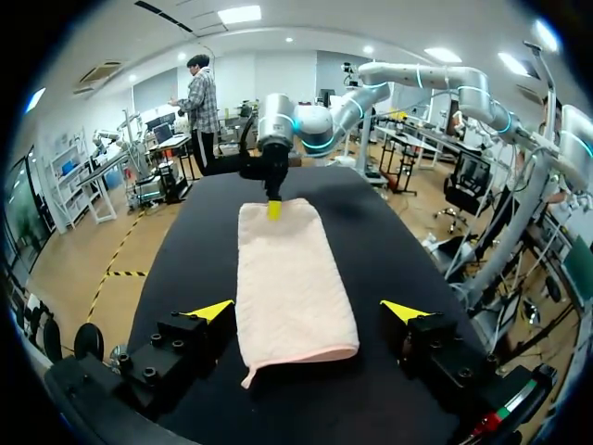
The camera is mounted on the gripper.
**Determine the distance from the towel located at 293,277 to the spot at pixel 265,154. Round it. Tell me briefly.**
I'd say 27 cm.

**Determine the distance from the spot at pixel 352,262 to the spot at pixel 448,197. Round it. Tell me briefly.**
I'd say 175 cm.

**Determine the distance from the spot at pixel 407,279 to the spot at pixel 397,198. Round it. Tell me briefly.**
I'd say 202 cm.

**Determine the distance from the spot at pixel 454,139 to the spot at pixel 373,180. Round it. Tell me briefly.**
I'd say 251 cm.

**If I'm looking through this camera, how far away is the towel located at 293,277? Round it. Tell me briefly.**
I'd say 35 cm.

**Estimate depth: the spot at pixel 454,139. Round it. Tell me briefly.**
Roughly 278 cm.

